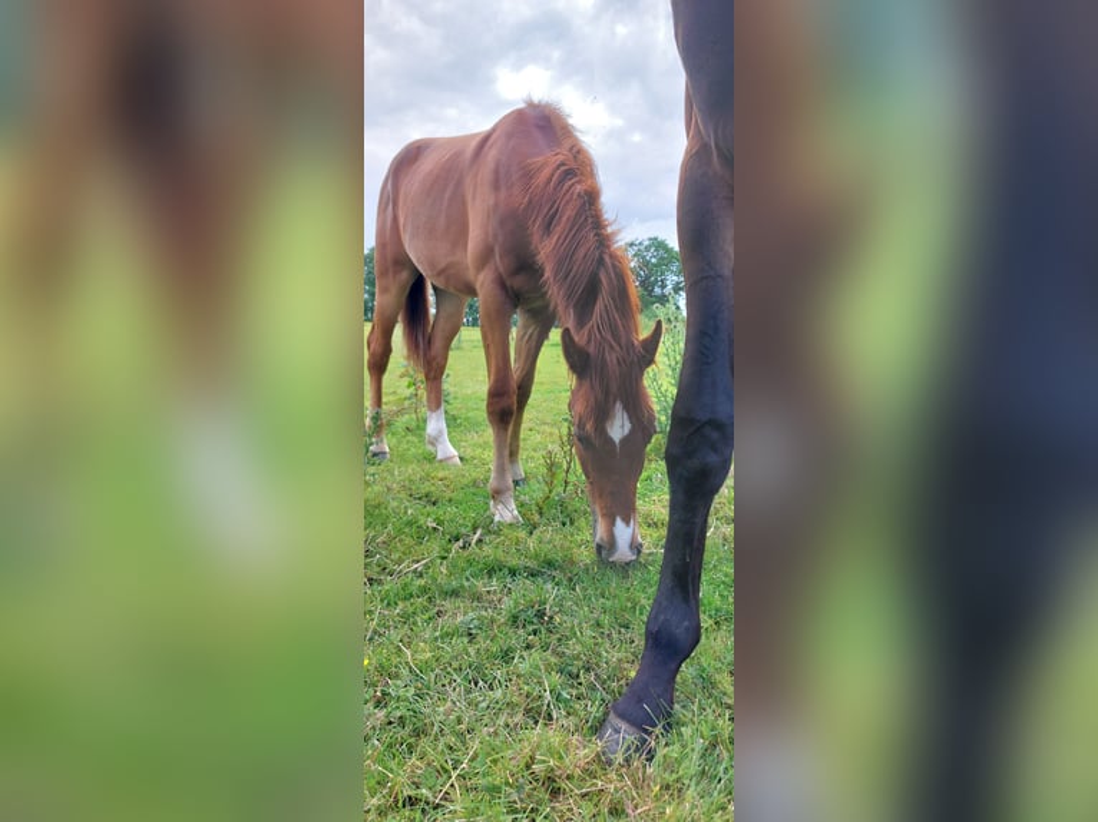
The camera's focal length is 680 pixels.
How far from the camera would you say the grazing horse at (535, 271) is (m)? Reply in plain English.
Relative to the camera, the grazing horse at (535, 271) sits at a depth of 1.94 metres.
